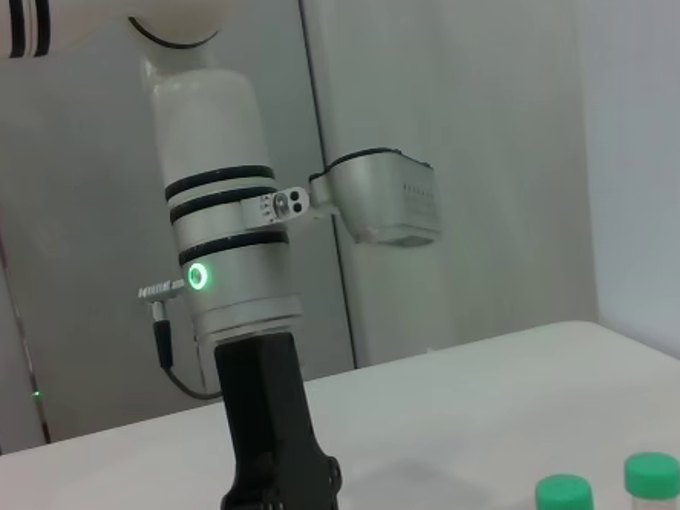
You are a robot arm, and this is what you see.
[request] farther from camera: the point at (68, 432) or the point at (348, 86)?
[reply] point at (68, 432)
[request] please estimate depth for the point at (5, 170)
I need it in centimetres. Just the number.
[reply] 228
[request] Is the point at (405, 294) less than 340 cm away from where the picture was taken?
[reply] Yes
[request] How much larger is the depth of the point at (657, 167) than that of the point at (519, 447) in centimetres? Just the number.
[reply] 11
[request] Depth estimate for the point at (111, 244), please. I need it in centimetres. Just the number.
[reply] 234
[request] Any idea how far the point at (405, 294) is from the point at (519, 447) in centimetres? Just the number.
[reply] 124
